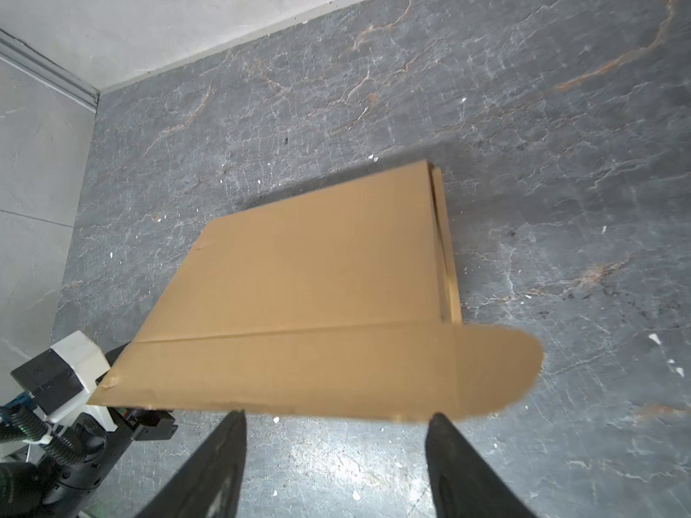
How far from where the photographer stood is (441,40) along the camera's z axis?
0.335m

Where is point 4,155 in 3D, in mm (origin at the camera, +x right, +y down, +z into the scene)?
(-656, -188, 538)

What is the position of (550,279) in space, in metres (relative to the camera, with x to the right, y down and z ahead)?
(0.180, 0.017, 0.261)

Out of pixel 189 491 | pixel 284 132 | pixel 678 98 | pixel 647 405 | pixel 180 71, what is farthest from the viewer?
pixel 180 71

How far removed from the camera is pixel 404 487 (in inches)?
10.91

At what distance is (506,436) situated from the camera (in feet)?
0.835

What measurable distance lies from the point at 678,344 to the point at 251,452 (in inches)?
16.25

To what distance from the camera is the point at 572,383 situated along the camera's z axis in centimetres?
24.4

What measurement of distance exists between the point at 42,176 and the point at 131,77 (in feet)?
0.890

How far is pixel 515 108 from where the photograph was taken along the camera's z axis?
294 millimetres

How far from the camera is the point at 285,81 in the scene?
1.359ft

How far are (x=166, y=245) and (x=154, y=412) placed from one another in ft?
0.836

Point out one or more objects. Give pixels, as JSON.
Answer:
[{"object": "rounded ear", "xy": [500, 372]}]

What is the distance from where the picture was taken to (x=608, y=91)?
10.54 inches

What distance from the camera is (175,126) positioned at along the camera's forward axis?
0.496 m

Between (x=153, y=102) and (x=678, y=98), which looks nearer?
(x=678, y=98)

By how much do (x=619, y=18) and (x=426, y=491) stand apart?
0.442 metres

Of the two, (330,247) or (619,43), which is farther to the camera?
(619,43)
